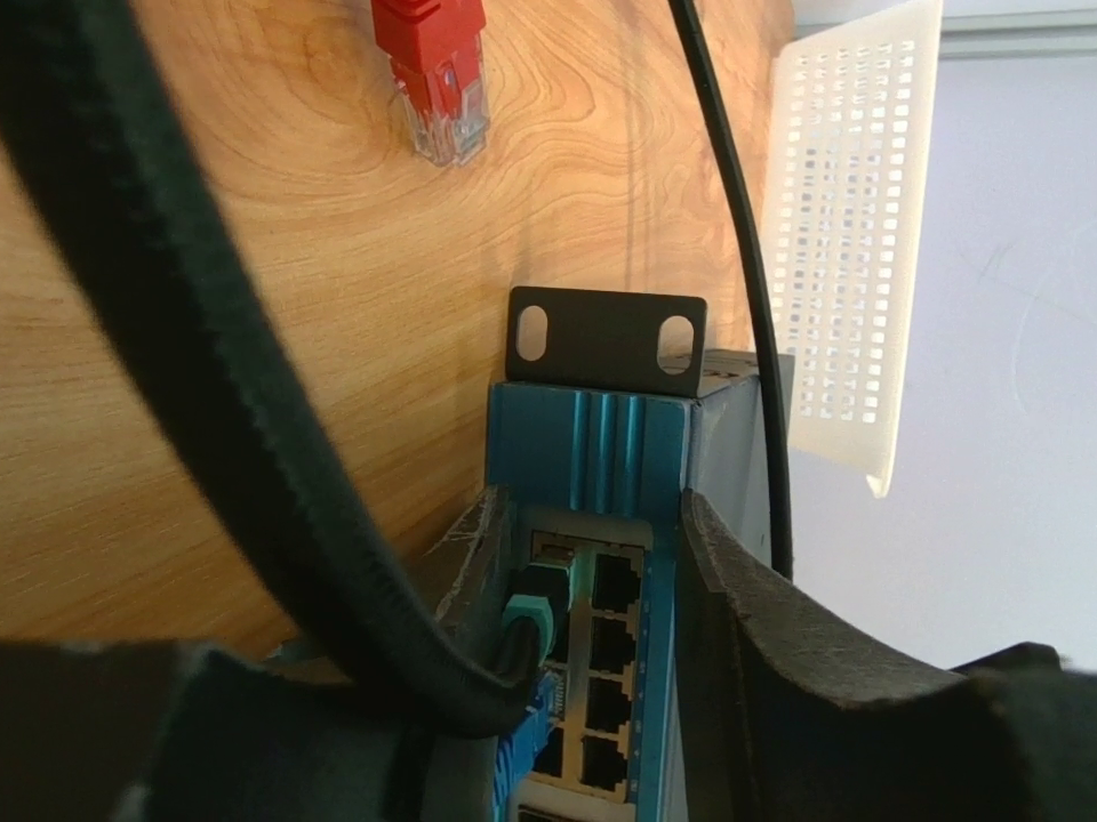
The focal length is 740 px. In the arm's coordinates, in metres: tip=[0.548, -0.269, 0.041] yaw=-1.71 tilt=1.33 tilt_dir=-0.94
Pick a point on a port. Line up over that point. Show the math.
Port: pixel (616, 578)
Going straight down, the gripper lands at: (595, 512)
Offset right in the picture ~ -0.002 m
Offset up in the picture ~ -0.012 m
Picture right, in the arm's axes = (cos(yaw), sin(yaw)) = (cos(-1.71), sin(-1.71)) = (-0.139, -0.990)
Picture up, in the arm's axes = (-sin(yaw), cos(yaw)) = (0.990, -0.139)
Move = offset right * picture right + offset up * picture up = -0.002 * (-0.139, -0.990) + (-0.012) * (0.990, -0.139) = (-0.012, 0.004) m
Target = tip + move = (0.548, -0.269) + (-0.012, 0.004) = (0.536, -0.265) m
Distance to move = sqrt((-0.012)**2 + 0.004**2) = 0.013 m
Already lined up (within 0.02 m)? 0.013 < 0.02, so yes
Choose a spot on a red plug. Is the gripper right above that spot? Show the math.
Red plug: pixel (443, 64)
Going straight down, the gripper lands at: (595, 512)
Offset right in the picture ~ -0.041 m
Offset up in the picture ~ 0.073 m
Picture right, in the arm's axes = (cos(yaw), sin(yaw)) = (cos(-1.71), sin(-1.71)) = (-0.139, -0.990)
Picture up, in the arm's axes = (-sin(yaw), cos(yaw)) = (0.990, -0.139)
Move = offset right * picture right + offset up * picture up = -0.041 * (-0.139, -0.990) + 0.073 * (0.990, -0.139) = (0.078, 0.030) m
Target = tip + move = (0.548, -0.269) + (0.078, 0.030) = (0.626, -0.239) m
Distance to move = sqrt(0.078**2 + 0.030**2) = 0.084 m
Lined up (within 0.02 m)? 0.084 >= 0.02, so no
